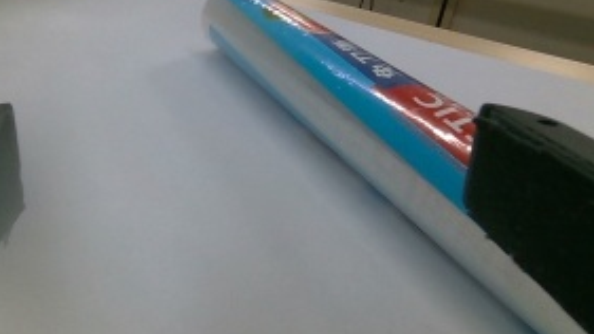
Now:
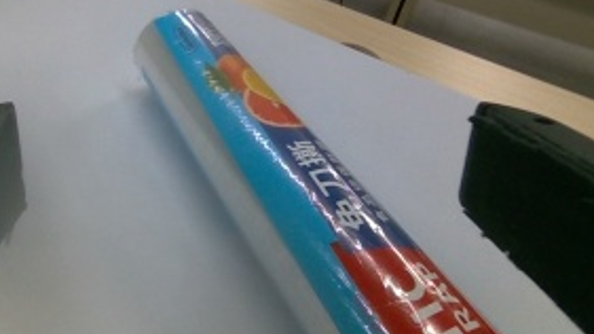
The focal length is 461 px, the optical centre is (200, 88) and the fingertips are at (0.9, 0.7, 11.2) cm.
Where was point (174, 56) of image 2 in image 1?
[235, 5]
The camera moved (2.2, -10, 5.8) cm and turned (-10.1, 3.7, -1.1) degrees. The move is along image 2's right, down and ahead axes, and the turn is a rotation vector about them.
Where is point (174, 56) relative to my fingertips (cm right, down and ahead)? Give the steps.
Same point in image 1: (235, 5)
Lens distortion: small
Without the rotation = (235, 5) rotated by (10.1, -3.7, 1.1) degrees = (209, -82)
Parallax in y = -82 − 56 = -138 px
Pixels from centre = -82 − 88 = -170 px
Depth = (focal length × move down − pixels from centre × move ahead) ÷ parallax = (461 × (-10) − (-170) × 5.8) ÷ (-138) = (-4610 − (-986)) ÷ (-138) = -3624 ÷ (-138) = 26.3 cm
Right of the camera = (x − centre x) × depth ÷ focal length = (174 − 200) × 26.3 ÷ 461 = -1.5 cm
Down from the camera = (y − centre y) × depth ÷ focal length = (56 − 88) × 26.3 ÷ 461 = -1.8 cm
Offset = (right, down, depth) − fingertips = (-1.5, -1.8, 26.3) − (0.9, 0.7, 11.2) = (-2.4, -2.5, 15.1) cm
Between the fingers? no
